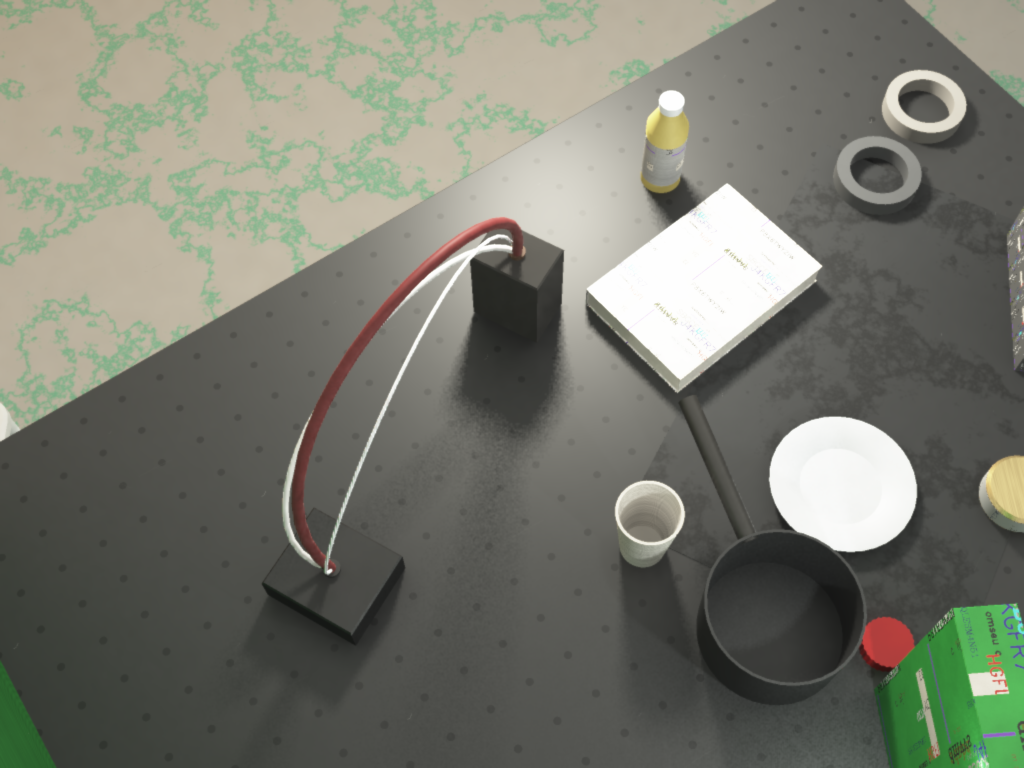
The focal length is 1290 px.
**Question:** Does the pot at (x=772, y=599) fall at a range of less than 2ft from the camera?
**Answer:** no

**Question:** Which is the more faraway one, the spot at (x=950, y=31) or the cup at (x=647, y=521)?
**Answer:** the spot at (x=950, y=31)

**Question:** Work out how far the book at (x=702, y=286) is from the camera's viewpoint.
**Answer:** roughly 5.3ft

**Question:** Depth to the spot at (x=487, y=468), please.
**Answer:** roughly 5.0ft

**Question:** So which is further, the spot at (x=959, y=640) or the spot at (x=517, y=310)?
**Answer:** the spot at (x=517, y=310)

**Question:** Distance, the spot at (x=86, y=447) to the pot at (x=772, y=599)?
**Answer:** roughly 2.7ft

